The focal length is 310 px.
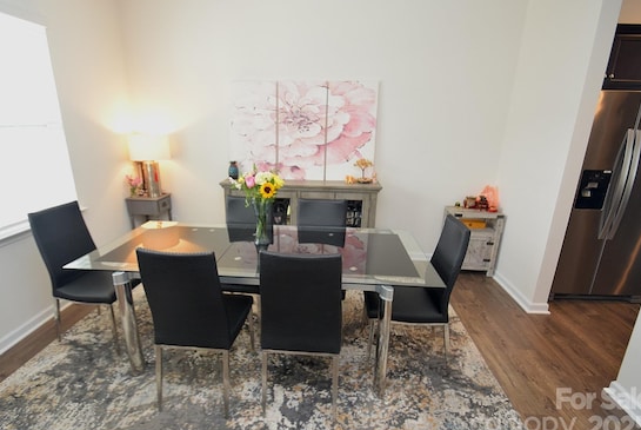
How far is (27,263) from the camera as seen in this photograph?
84.7 inches

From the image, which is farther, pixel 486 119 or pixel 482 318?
pixel 486 119

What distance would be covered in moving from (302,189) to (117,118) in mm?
2077

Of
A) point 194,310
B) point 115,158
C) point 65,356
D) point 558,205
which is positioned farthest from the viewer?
point 115,158

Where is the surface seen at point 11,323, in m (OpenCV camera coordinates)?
(-2.17, 0.76, 2.05)

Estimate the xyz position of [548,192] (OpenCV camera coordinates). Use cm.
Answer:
(182, -18, 260)

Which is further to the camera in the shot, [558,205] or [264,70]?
[264,70]

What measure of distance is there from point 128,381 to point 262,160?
7.50ft

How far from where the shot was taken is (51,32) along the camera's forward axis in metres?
2.25

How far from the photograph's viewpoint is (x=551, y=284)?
276 cm

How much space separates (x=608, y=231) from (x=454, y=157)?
54.0 inches

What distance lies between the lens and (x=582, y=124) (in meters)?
2.35

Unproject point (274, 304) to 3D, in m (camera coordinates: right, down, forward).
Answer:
(-0.23, 0.43, 1.50)

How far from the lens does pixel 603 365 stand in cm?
219

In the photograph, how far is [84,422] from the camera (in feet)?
5.14

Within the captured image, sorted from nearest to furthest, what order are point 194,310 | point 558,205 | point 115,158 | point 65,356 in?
1. point 194,310
2. point 65,356
3. point 558,205
4. point 115,158

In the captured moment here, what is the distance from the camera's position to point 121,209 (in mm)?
3207

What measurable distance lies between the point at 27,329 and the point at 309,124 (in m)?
2.93

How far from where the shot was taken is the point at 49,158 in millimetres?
2395

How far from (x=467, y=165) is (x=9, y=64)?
4042 millimetres

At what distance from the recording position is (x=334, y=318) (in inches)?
60.1

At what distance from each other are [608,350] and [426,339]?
1254mm

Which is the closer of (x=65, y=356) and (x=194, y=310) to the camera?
(x=194, y=310)
